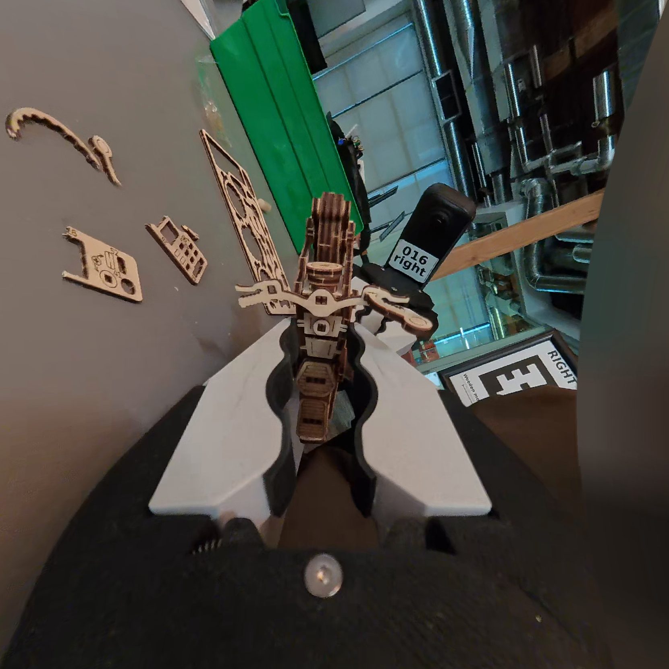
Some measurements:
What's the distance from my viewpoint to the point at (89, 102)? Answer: 161 millimetres.
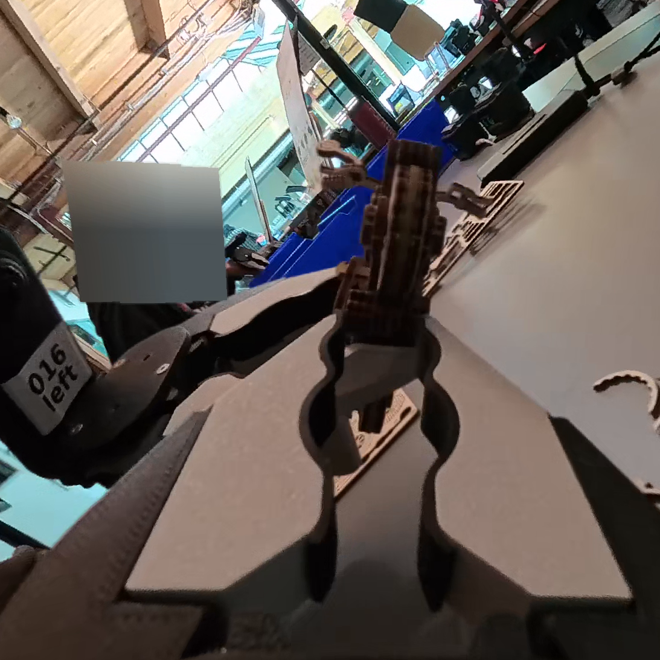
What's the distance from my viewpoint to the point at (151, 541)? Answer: 71 millimetres.
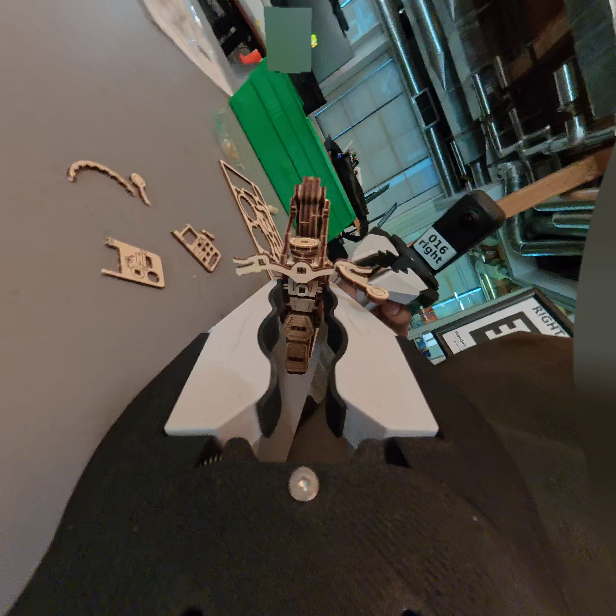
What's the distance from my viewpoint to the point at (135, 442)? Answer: 61 millimetres.
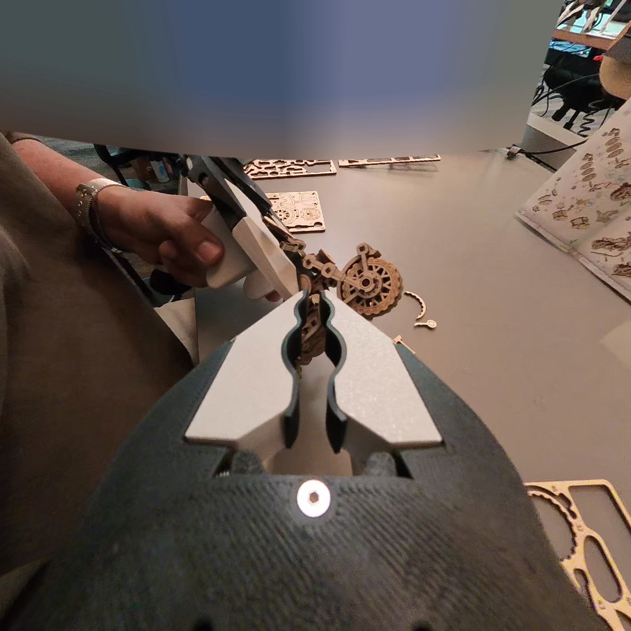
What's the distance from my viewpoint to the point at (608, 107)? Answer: 1334 millimetres.
